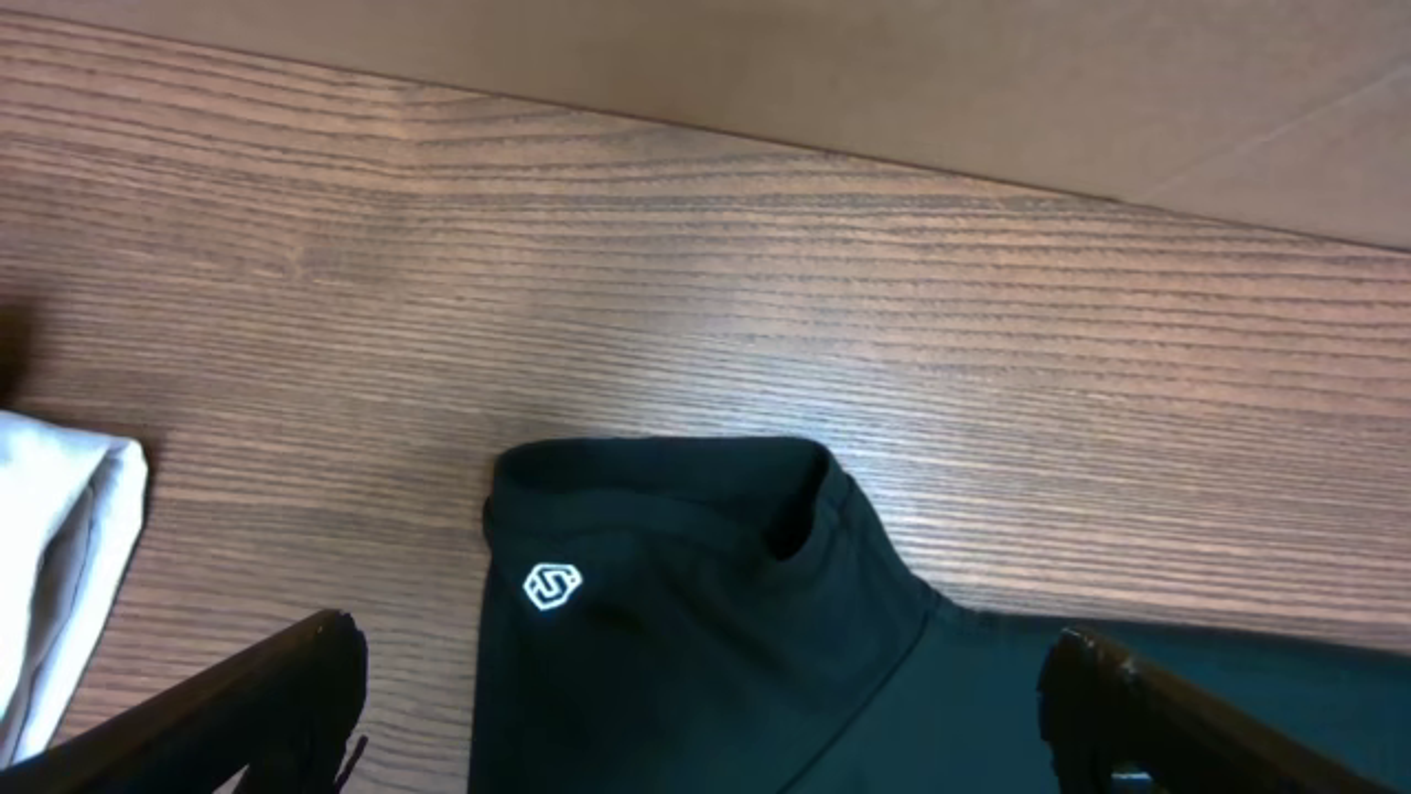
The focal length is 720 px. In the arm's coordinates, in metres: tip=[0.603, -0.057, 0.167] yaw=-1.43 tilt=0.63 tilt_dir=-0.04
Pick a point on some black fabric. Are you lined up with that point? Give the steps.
Black fabric: at (752, 662)
Spot straight below the gripper: (648, 565)
Offset right in the picture ≈ 0.038 m
Offset up in the picture ≈ -0.034 m
Picture right, in the arm's axes = (cos(yaw), sin(yaw)) = (cos(-1.43), sin(-1.43)) = (0.140, -0.990)
Picture up, in the arm's axes = (-sin(yaw), cos(yaw)) = (0.990, 0.140)
Move = offset right × picture right + offset up × picture up = 0.038 × (0.140, -0.990) + (-0.034) × (0.990, 0.140) = (-0.028, -0.042) m
Goal = tip + move = (0.603, -0.057) + (-0.028, -0.042) = (0.575, -0.099) m
Length of the move = √((-0.028)² + (-0.042)²) = 0.050 m
Lined up (within 0.02 m)? 0.050 ≥ 0.02, so no
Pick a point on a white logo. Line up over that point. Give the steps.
White logo: at (552, 583)
Spot straight below the gripper: (648, 565)
Offset right in the picture ≈ -0.032 m
Offset up in the picture ≈ -0.007 m
Picture right, in the arm's axes = (cos(yaw), sin(yaw)) = (cos(-1.43), sin(-1.43)) = (0.140, -0.990)
Picture up, in the arm's axes = (-sin(yaw), cos(yaw)) = (0.990, 0.140)
Move = offset right × picture right + offset up × picture up = -0.032 × (0.140, -0.990) + (-0.007) × (0.990, 0.140) = (-0.011, 0.031) m
Goal = tip + move = (0.603, -0.057) + (-0.011, 0.031) = (0.592, -0.026) m
Length of the move = √((-0.011)² + 0.031²) = 0.033 m
Lined up already (within 0.02 m)? 0.033 ≥ 0.02, so no
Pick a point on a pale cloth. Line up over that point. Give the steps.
Pale cloth: at (71, 470)
Spot straight below the gripper: (648, 565)
Offset right in the picture ≈ -0.175 m
Offset up in the picture ≈ 0.029 m
Picture right, in the arm's axes = (cos(yaw), sin(yaw)) = (cos(-1.43), sin(-1.43)) = (0.140, -0.990)
Picture up, in the arm's axes = (-sin(yaw), cos(yaw)) = (0.990, 0.140)
Move = offset right × picture right + offset up × picture up = -0.175 × (0.140, -0.990) + 0.029 × (0.990, 0.140) = (0.004, 0.177) m
Goal = tip + move = (0.603, -0.057) + (0.004, 0.177) = (0.607, 0.120) m
Length of the move = √(0.004² + 0.177²) = 0.177 m
Lined up already (within 0.02 m)? 0.177 ≥ 0.02, so no
